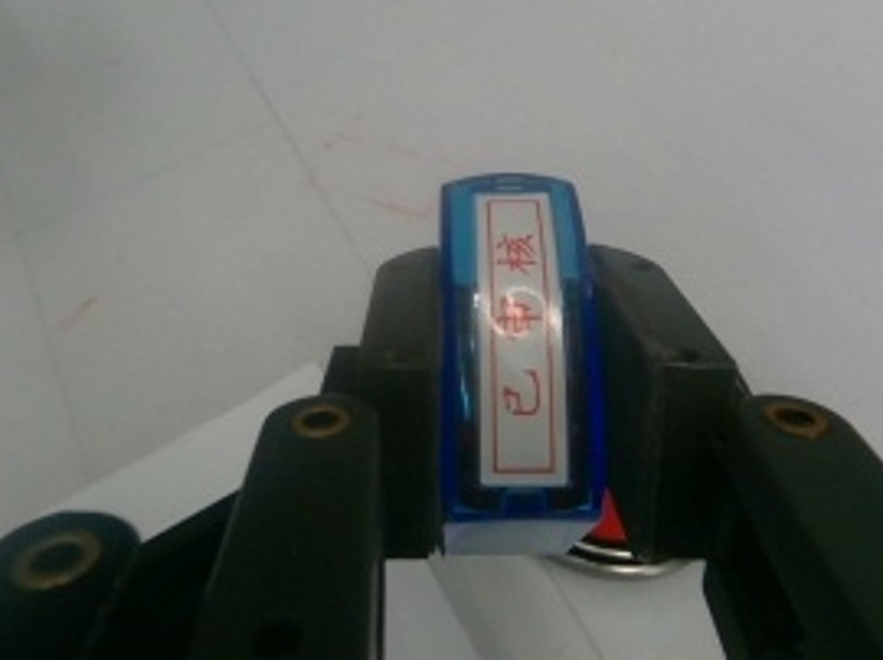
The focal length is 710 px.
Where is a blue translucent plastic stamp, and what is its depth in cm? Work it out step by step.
Pixel: (521, 361)
Edge pixels: (523, 178), (523, 550)
Apparent size = 550 − 178 = 372 px
True size ≈ 4.7 cm
Distance = focal length × true size ÷ apparent size = 710 × 4.7 ÷ 372 = 9.0 cm
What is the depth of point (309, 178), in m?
0.234
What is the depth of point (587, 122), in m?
0.239
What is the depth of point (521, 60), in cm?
25.7
